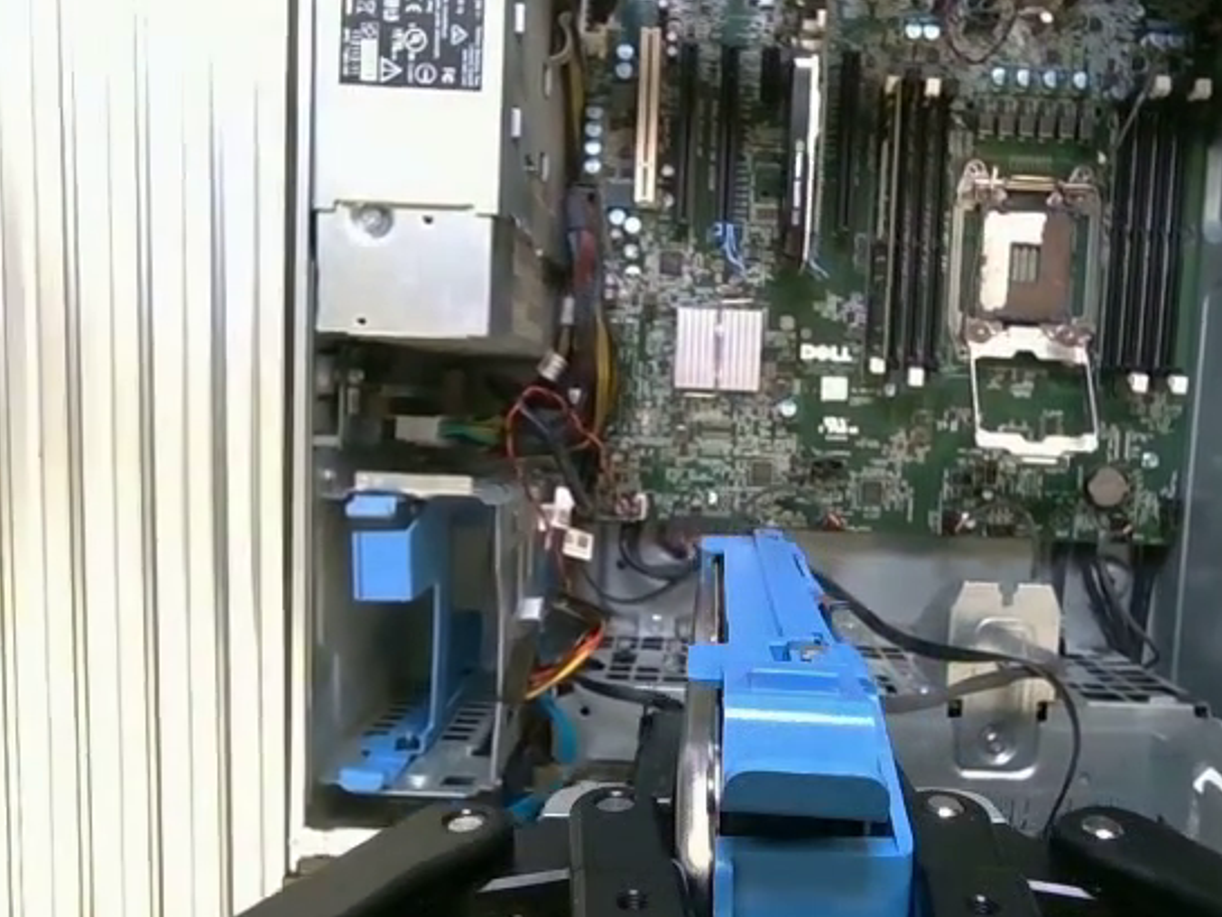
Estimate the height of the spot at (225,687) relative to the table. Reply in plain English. Its height is 0 millimeters.
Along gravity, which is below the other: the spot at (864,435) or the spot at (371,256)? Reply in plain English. It's the spot at (864,435).
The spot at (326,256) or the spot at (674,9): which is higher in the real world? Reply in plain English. The spot at (326,256) is higher.
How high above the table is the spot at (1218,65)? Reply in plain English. Its height is 25 millimeters.
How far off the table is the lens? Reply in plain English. It's 489 millimeters up.
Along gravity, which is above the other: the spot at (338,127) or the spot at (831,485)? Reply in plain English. It's the spot at (338,127).
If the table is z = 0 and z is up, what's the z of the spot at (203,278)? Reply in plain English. Its height is 0 millimeters.
